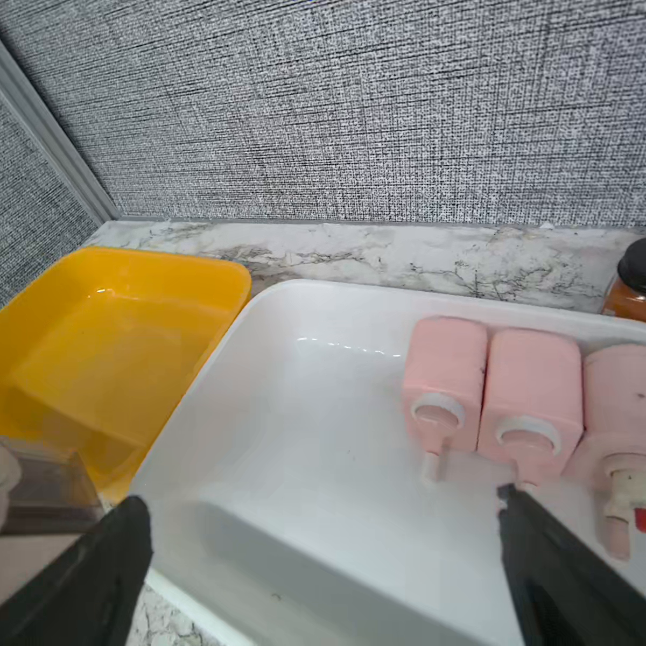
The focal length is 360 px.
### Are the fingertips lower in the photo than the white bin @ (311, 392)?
yes

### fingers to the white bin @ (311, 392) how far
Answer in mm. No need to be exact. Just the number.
270

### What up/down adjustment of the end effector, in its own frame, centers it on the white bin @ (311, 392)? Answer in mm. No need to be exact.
140 down

